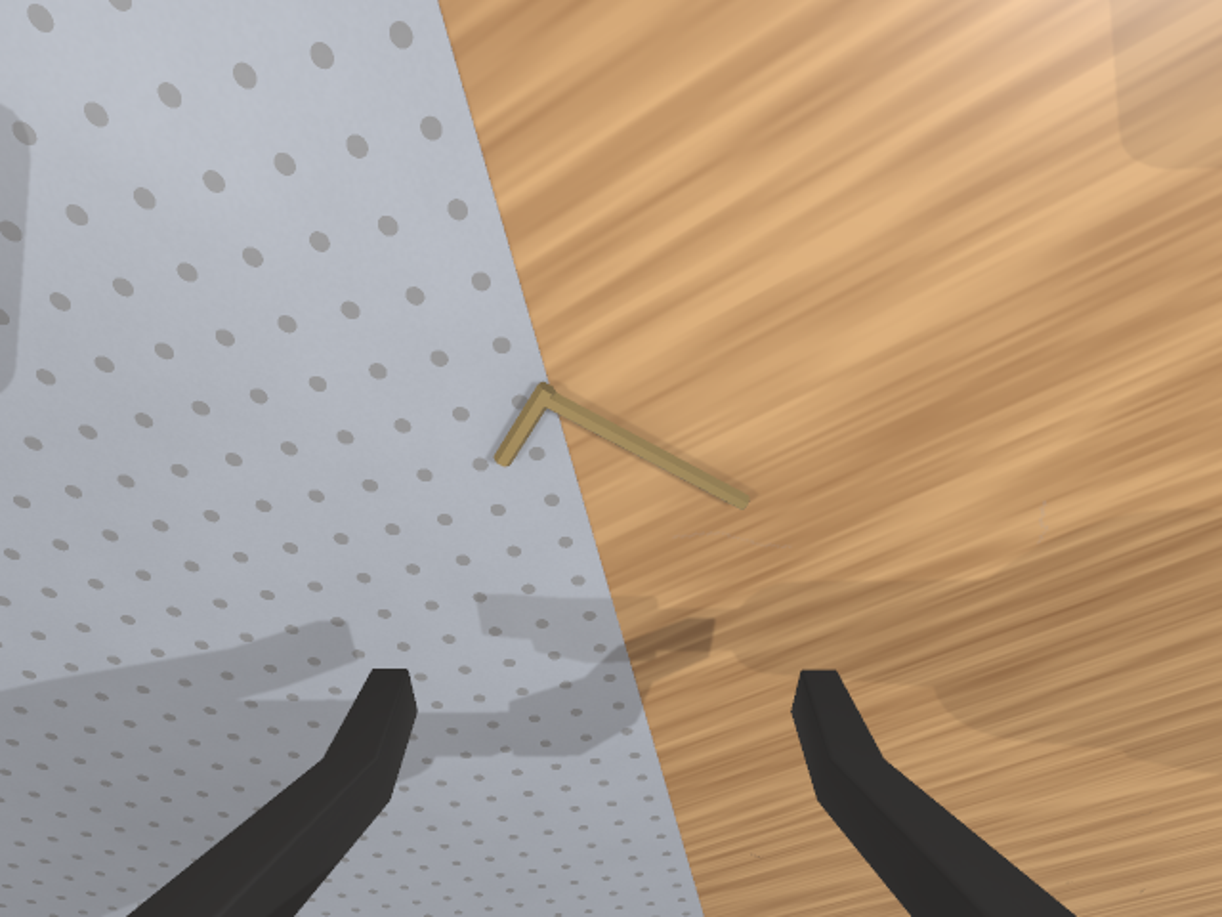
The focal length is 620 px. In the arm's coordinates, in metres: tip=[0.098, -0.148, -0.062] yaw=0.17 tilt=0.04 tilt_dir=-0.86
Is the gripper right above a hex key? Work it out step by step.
Hex key: pixel (611, 434)
Going straight down, the gripper lands at: (603, 605)
Gap right in the image ≈ 0.001 m
Gap up in the image ≈ 0.041 m
Image right, in the arm's axes = (cos(yaw), sin(yaw)) = (cos(0.17), sin(0.17)) = (0.986, 0.169)
Image up, in the arm's axes = (-sin(yaw), cos(yaw)) = (-0.169, 0.986)
Move = gap right × image right + gap up × image up = 0.001 × (0.986, 0.169) + 0.041 × (-0.169, 0.986) = (-0.006, 0.041) m
Goal = tip + move = (0.098, -0.148) + (-0.006, 0.041) = (0.092, -0.107) m
Distance to move = √((-0.006)² + 0.041²) = 0.041 m
Lined up (within 0.02 m)? 0.041 ≥ 0.02, so no
